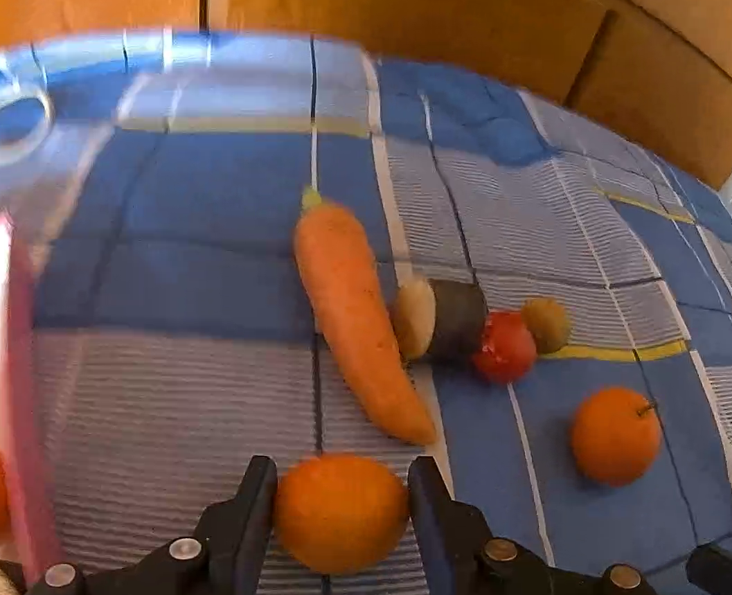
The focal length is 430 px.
* **3D distance between the spot at pixel (x=552, y=287) and the spot at pixel (x=454, y=212):** 7 centimetres
* **the spot at pixel (x=539, y=511) depth estimate:** 13 centimetres
* **the spot at pixel (x=457, y=267) camera range:** 21 centimetres
* **the spot at pixel (x=35, y=390) camera depth:** 12 centimetres
* **Distance (the spot at pixel (x=221, y=433), the spot at pixel (x=539, y=511)):** 12 centimetres
